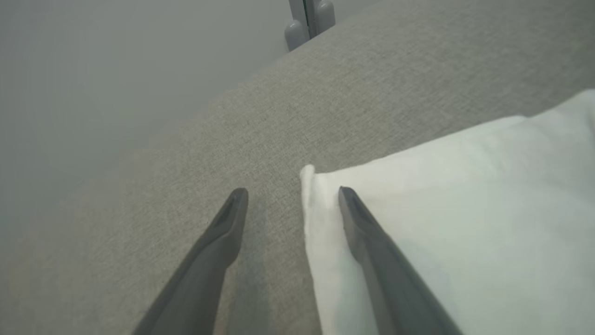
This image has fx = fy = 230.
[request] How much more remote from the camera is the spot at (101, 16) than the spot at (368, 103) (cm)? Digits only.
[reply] 12.0
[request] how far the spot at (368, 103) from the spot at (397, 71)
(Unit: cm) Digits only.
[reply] 3.6
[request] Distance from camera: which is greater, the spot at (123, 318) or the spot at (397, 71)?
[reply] spot at (397, 71)
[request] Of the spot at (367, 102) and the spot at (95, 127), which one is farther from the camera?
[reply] spot at (95, 127)
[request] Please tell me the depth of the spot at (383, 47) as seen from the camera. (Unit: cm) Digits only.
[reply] 18.2
